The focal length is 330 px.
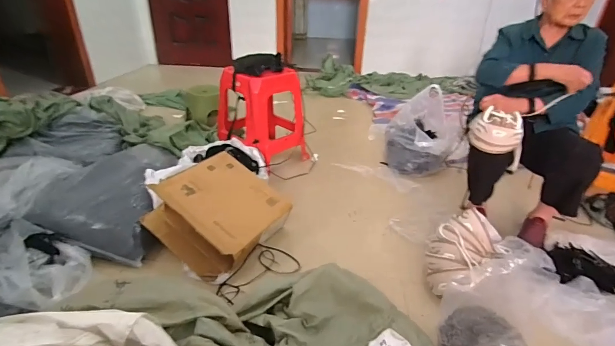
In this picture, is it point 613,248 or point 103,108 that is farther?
point 103,108

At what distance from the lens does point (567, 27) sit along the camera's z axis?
1260 mm

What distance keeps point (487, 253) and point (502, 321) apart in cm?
32.8

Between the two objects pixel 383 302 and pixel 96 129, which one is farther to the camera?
pixel 96 129

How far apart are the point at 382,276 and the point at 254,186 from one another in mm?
573

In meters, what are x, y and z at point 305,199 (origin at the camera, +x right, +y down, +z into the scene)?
(-0.009, 0.115, 1.467)

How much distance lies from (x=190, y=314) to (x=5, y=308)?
0.567 meters

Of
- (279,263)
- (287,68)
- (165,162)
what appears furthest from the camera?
(287,68)

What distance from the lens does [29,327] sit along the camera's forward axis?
0.569 meters

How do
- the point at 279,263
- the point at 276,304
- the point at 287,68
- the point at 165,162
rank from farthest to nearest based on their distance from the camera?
the point at 287,68 → the point at 165,162 → the point at 279,263 → the point at 276,304

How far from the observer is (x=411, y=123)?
5.780 feet

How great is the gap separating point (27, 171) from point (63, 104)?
55.7 cm

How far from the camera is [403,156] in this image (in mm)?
1757

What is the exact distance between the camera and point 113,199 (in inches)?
47.25

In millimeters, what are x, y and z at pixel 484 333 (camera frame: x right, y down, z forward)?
(423, 383, 797)

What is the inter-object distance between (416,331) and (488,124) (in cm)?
69.2

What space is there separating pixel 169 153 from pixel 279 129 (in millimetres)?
783

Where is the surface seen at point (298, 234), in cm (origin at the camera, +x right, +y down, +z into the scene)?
(-3.4, 23.9, 129.3)

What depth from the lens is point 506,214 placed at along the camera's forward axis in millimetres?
1478

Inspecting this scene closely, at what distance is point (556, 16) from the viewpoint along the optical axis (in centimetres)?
125.0

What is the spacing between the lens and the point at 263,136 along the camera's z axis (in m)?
1.608

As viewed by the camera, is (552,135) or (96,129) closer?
(552,135)

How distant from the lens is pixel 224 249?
1.039m
